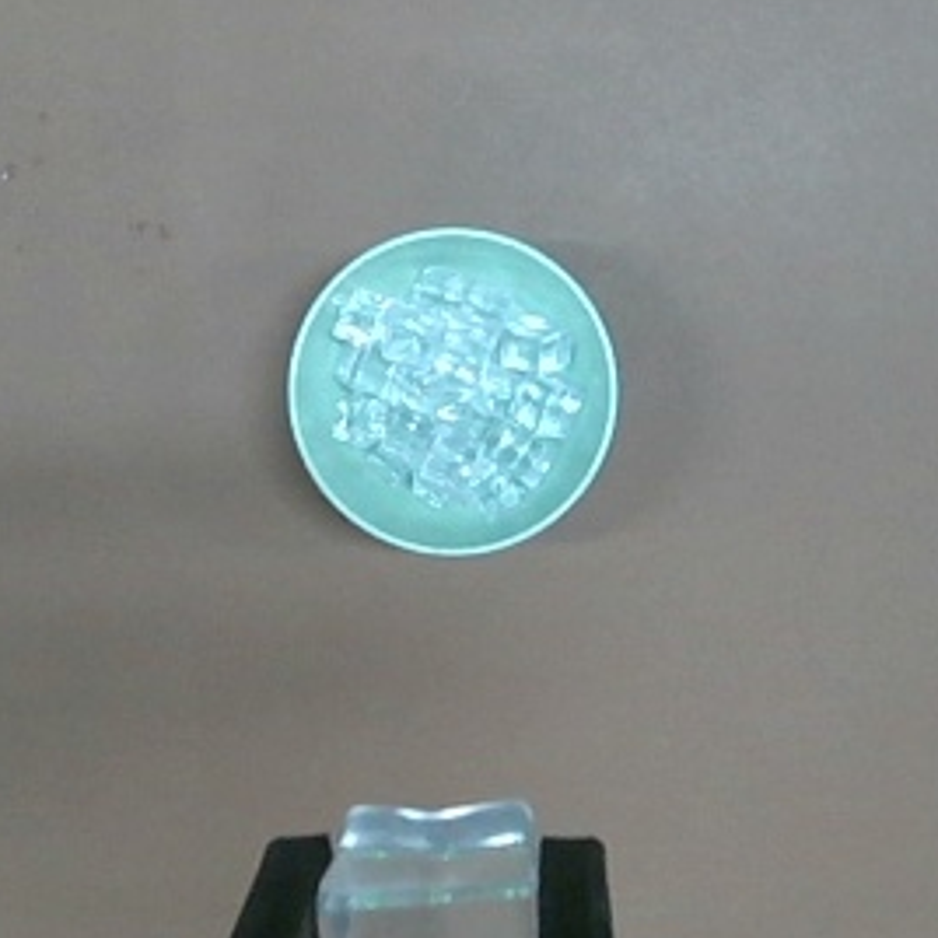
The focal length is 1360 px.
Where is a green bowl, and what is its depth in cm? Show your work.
Position in the image: (449, 407)
Opposite edges: (288, 392), (617, 392)
Span in pixels = 617 − 288 = 329 px
Physical span ≈ 13.6 cm
Distance = focal length × physical span / span in pixels = 1360 × 13.6 / 329 = 56.2 cm
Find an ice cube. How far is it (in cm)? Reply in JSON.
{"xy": [435, 922], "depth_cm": 14.3}
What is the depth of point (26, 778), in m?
0.619
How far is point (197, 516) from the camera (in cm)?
60.7
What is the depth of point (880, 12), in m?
0.587
